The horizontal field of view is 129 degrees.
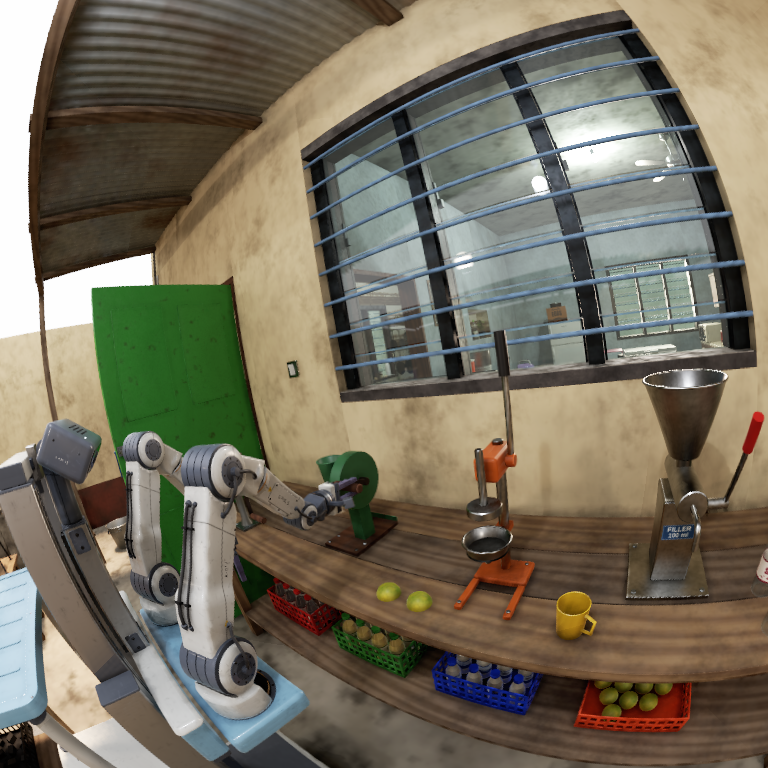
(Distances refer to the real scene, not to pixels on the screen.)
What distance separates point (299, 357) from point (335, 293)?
0.38 meters

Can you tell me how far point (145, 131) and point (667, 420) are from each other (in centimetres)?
254.7

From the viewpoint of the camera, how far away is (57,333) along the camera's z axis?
2.86 metres

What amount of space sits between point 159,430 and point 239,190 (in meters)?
1.53

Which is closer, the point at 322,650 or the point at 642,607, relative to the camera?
the point at 642,607

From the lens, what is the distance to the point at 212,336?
185.5 cm

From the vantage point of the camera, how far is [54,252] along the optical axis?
179.8 cm

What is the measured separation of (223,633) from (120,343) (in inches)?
61.77

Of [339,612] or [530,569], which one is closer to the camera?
[530,569]

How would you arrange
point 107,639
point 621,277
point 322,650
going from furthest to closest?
1. point 322,650
2. point 621,277
3. point 107,639

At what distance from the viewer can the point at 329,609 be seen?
4.530 ft

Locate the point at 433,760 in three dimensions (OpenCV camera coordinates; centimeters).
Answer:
(18.1, 138.0, 68.8)

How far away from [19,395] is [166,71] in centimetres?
402.5

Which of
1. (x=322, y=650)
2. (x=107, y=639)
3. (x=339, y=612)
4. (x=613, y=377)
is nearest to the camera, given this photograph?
(x=107, y=639)

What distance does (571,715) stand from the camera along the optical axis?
24.44 inches

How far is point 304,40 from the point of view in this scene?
103.2cm

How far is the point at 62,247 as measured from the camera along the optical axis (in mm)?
1816

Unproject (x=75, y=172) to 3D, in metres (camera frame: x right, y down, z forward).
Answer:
(-1.838, -1.260, 1.148)

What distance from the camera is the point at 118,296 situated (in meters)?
1.35

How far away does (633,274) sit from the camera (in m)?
0.78

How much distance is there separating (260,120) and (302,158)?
0.61m

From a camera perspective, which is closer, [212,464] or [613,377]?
[212,464]

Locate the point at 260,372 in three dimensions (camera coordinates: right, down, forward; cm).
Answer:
(-73.1, -6.8, 193.2)
